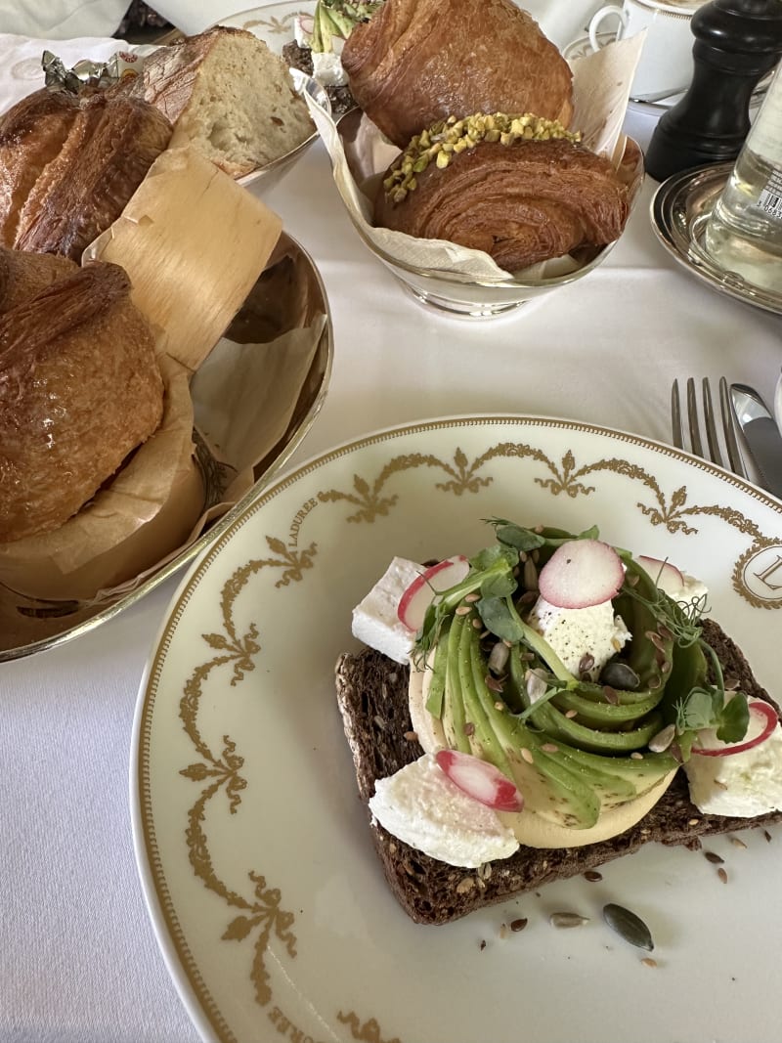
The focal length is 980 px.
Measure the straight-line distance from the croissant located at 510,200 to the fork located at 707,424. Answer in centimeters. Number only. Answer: 13.4
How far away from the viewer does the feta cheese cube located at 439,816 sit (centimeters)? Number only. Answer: 31.5
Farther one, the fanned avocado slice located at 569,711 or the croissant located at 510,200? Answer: croissant
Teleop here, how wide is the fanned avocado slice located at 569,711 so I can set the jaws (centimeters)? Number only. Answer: 8.7
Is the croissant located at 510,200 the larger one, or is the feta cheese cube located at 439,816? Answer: croissant
